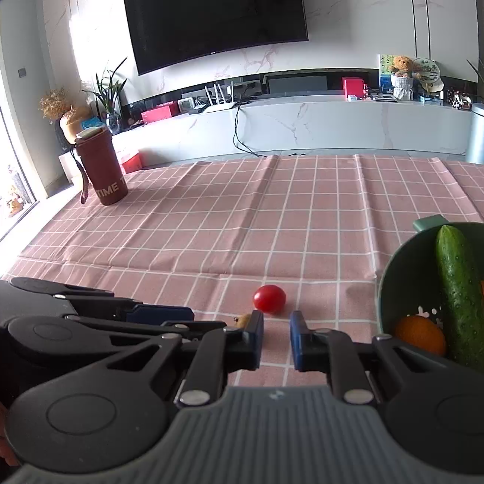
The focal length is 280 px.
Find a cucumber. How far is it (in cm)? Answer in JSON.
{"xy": [464, 325], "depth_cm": 16.3}
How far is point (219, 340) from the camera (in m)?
0.094
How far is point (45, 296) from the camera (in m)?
0.130
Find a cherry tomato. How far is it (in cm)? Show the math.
Position in the image: (268, 299)
Edges: (253, 299), (286, 299)
Size in the image = 286 − 253 = 33 px
Real size ≈ 3.1 cm
Distance = focal length × real size / size in the image = 280 × 3.1 / 33 = 26.3 cm
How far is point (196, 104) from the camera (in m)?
1.775
